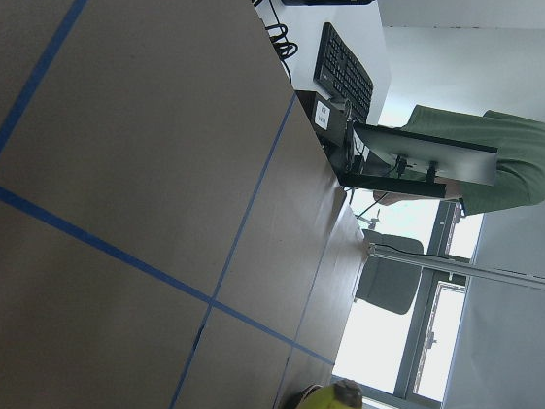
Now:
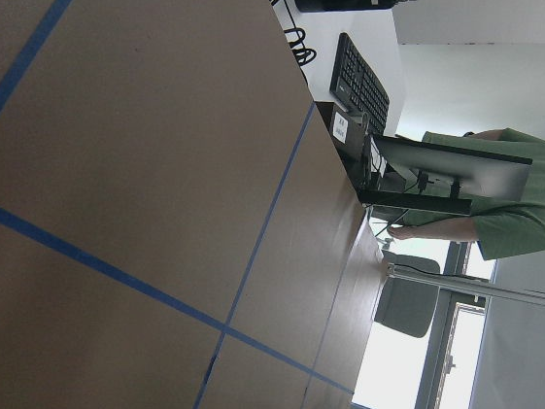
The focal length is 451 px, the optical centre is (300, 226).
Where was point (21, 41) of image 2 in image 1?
[36, 56]
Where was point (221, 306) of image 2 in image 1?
[208, 281]
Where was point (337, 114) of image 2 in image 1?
[319, 102]
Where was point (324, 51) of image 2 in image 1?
[308, 40]
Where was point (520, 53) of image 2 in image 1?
[504, 39]
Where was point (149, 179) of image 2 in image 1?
[144, 169]
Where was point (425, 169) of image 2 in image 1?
[403, 155]
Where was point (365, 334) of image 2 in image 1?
[346, 310]
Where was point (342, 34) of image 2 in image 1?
[326, 24]
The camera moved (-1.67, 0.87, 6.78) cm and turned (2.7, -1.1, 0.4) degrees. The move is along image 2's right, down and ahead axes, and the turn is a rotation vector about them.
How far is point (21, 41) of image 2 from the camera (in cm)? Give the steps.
Match in image 1: (36, 56)
Lens distortion: small
Without the rotation = (36, 56) rotated by (-2.7, 1.1, -0.4) degrees = (51, 83)
Parallax in y = 83 - 41 = 42 px
Pixels from centre = 83 - 226 = -143 px
Depth = (focal length * move down - pixels from centre * move ahead) / parallax = (451 * 0.87 - (-143) * 6.78) / 42 = (392.37 - (-969.54)) / 42 = 1361.91 / 42 = 32.4 cm
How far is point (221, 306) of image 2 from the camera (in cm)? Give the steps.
Match in image 1: (208, 281)
Lens distortion: small
Without the rotation = (208, 281) rotated by (-2.7, 1.1, -0.4) degrees = (217, 303)
Parallax in x = 217 - 221 = -4 px, too small to triangulate
Depth by eye: about 60.1 cm
